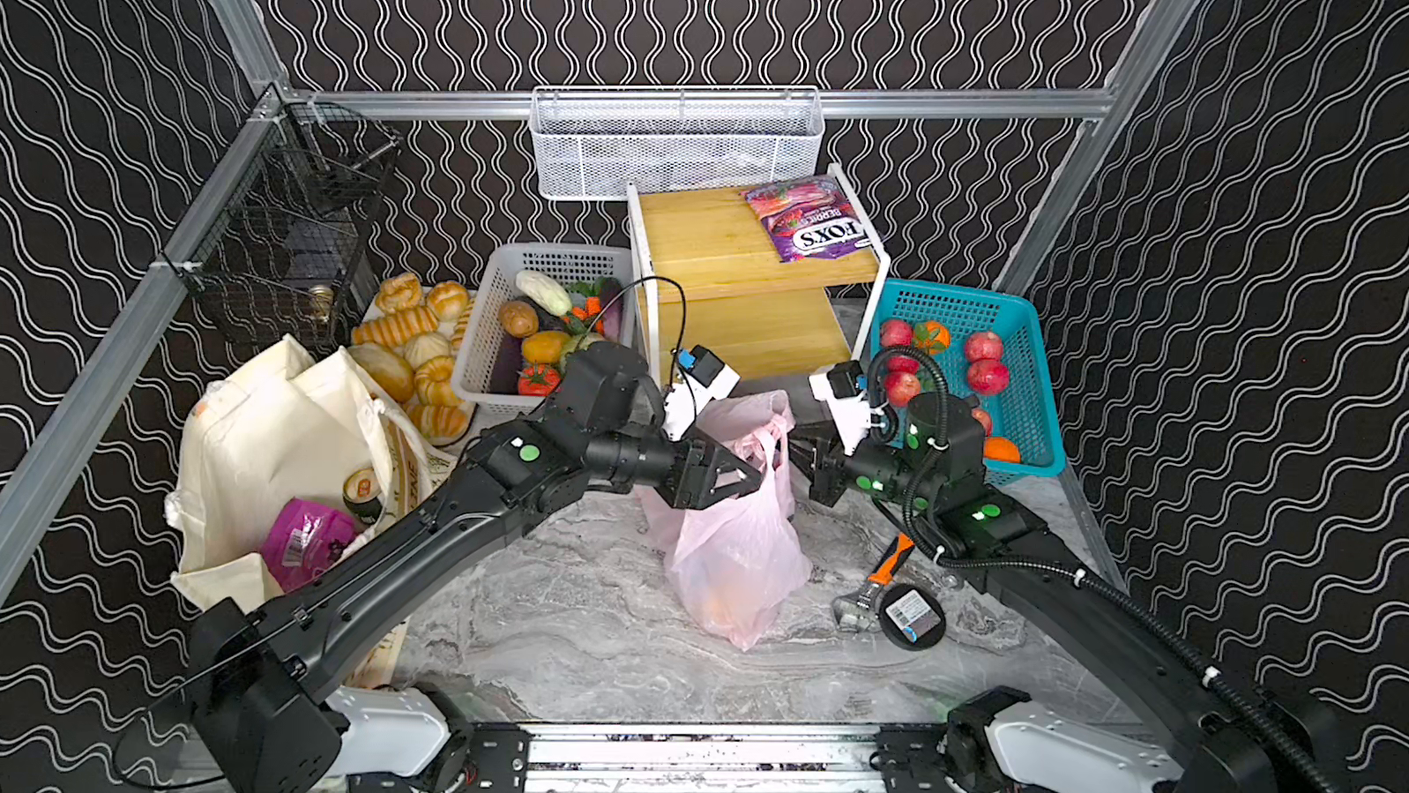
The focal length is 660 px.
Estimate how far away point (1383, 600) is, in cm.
58.5
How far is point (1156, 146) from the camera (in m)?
0.889
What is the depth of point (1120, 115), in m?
0.943
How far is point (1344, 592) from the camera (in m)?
0.623
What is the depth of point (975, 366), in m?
1.074
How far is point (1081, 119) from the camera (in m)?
0.977
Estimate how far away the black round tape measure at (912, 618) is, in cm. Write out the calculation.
Edges: (912, 586), (912, 651)
Physical size: about 8.0 cm
Apparent size = 651 - 586 = 65 px
Distance from the camera = focal length * physical size / apparent size = 660 * 8.0 / 65 = 81.2 cm
